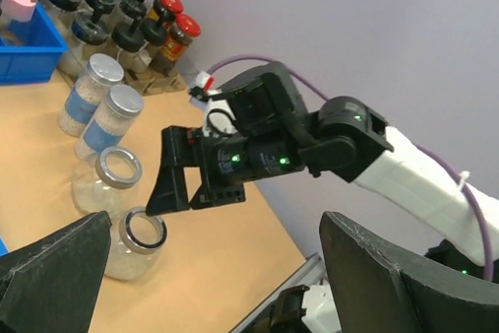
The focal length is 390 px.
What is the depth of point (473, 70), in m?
0.63
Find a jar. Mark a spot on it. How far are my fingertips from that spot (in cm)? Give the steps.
Where the fingertips would meet: at (214, 219), depth ≈ 14.9 cm
Jar: at (103, 73), depth ≈ 57.6 cm
Forward = object depth - fingertip depth = 57.6 - 14.9 = 42.7 cm
Right of the fingertips ≈ -18.4 cm
Down from the fingertips ≈ -17.2 cm
Total distance = √(forward² + right² + down²) = √(42.7² + (-18.4)² + (-17.2)²) = 49.6 cm
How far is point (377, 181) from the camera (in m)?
0.39
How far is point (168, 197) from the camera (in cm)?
45.8
